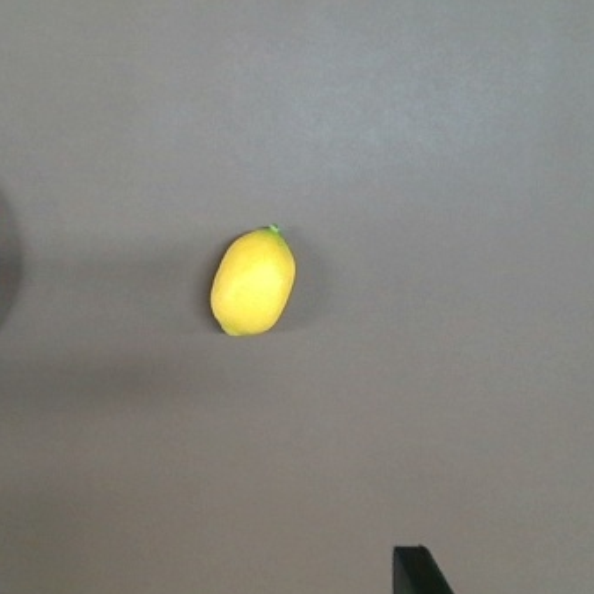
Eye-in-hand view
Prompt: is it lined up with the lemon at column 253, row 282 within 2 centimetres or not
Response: Nope

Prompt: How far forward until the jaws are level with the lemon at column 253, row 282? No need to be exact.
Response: Around 36 centimetres

